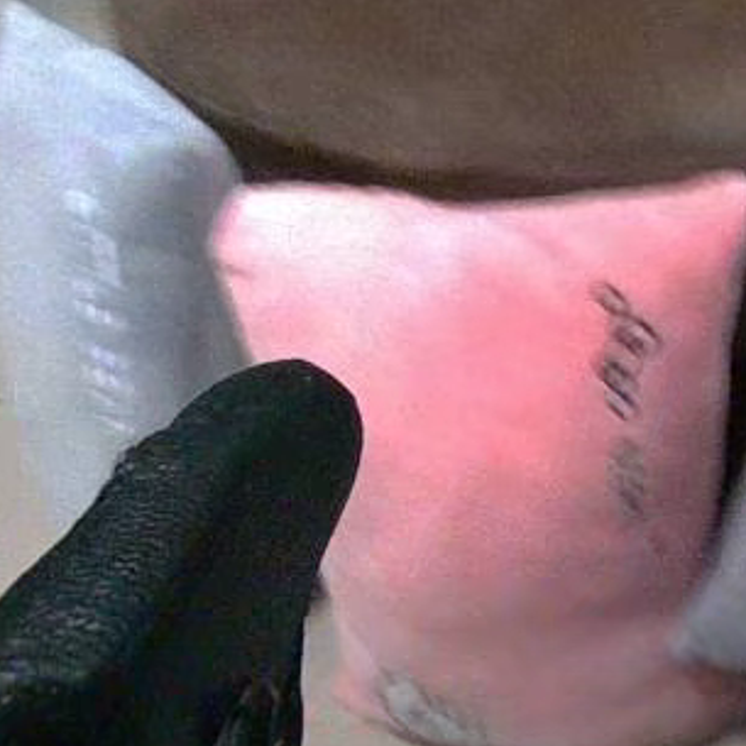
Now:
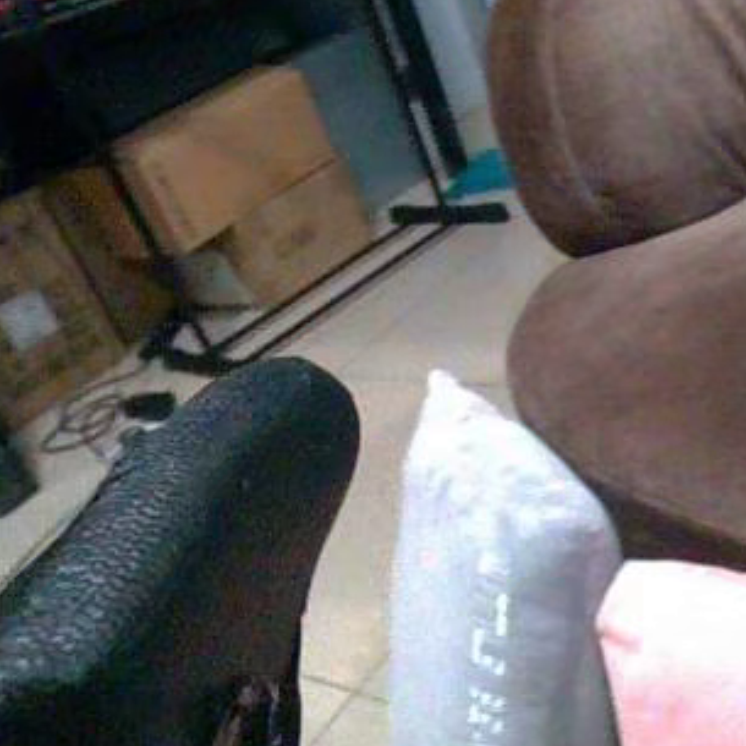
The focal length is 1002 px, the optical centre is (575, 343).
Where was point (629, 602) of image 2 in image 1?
[246, 232]
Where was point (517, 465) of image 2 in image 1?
[111, 97]
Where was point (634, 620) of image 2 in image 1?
[253, 250]
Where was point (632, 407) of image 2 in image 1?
[244, 26]
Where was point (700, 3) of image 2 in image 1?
out of view
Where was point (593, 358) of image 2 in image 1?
out of view
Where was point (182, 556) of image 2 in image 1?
on the gripper
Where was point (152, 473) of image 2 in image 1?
on the gripper
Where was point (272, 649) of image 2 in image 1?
on the gripper
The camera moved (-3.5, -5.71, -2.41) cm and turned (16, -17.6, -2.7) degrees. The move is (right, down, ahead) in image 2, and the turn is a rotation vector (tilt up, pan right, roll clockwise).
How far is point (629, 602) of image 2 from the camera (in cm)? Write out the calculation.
In image 1: (246, 232)
Lens distortion: small
Without the rotation = (246, 232) rotated by (-16, 17.6, 2.7) degrees = (564, 507)
Shift in y = 507 - 602 = -95 px
Pixels from centre = 507 - 343 = 164 px
Depth = (focal length × move down - pixels from centre × move ahead) / shift = (1002 × (-5.71) - 164 × (-2.41)) / (-95) = (-5721.42 - (-395.24)) / (-95) = -5326.18 / (-95) = 56.1 cm
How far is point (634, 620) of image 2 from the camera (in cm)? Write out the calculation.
In image 1: (253, 250)
Lens distortion: small
Without the rotation = (253, 250) rotated by (-16, 17.6, 2.7) degrees = (569, 525)
Shift in y = 525 - 620 = -95 px
Pixels from centre = 525 - 343 = 182 px
Depth = (focal length × move down - pixels from centre × move ahead) / shift = (1002 × (-5.71) - 182 × (-2.41)) / (-95) = (-5721.42 - (-438.62)) / (-95) = -5282.8 / (-95) = 55.6 cm
